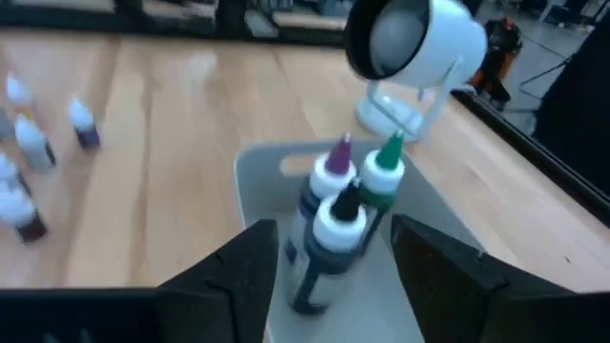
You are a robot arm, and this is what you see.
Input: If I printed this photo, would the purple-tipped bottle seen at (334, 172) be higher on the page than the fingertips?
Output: Yes.
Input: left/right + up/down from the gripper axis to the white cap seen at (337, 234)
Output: Right: 5 millimetres; down: 31 millimetres.
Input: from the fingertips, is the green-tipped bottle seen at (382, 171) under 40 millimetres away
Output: No.
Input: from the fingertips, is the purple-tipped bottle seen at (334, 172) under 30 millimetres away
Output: No.
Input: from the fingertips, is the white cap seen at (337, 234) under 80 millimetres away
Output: Yes.
